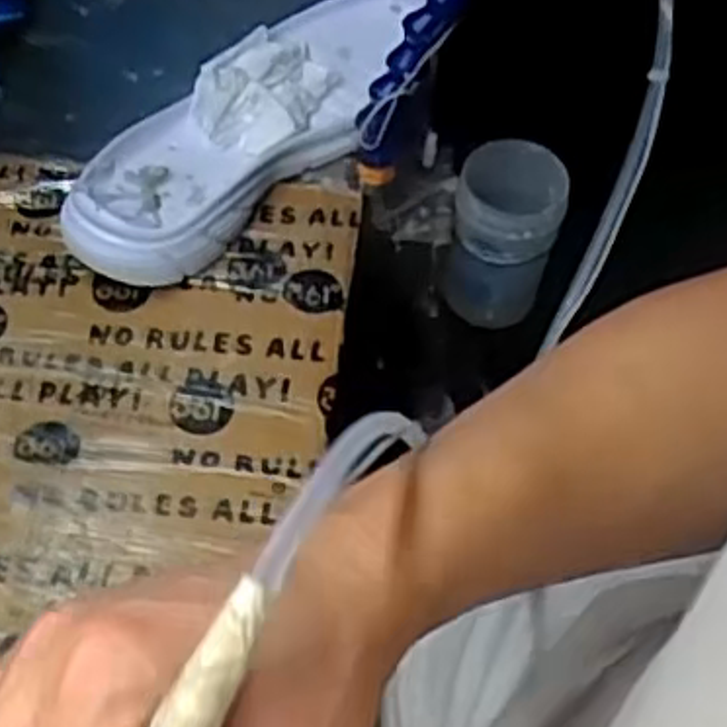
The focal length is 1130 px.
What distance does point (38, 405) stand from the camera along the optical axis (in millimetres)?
592

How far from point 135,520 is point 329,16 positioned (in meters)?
0.366

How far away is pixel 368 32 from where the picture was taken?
2.461 ft

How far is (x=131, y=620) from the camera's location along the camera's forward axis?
256 millimetres

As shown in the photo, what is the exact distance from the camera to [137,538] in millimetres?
559

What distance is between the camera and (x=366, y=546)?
0.304 m

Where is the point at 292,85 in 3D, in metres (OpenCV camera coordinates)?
(-0.044, -0.173, 0.689)

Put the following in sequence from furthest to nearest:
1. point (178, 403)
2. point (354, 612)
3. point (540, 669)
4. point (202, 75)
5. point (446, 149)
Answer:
point (446, 149) > point (202, 75) > point (178, 403) > point (540, 669) > point (354, 612)

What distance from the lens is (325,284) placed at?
64.4cm

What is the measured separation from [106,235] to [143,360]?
2.81 inches

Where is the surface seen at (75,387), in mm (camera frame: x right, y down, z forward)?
(-155, 13, 597)

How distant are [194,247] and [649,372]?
31.6 centimetres

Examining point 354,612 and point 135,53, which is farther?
point 135,53

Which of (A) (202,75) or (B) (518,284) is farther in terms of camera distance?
(B) (518,284)

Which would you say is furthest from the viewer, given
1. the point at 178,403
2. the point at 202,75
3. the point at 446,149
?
the point at 446,149

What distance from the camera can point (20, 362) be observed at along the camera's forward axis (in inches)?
23.81

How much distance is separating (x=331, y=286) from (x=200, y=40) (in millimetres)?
260

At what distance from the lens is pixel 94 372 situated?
0.603 meters

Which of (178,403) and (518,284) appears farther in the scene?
(518,284)

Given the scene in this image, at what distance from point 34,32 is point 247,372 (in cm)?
32.4

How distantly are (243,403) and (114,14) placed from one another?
0.354 m

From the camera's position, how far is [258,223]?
66.7 centimetres

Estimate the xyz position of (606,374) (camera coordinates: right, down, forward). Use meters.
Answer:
(0.077, 0.003, 0.371)
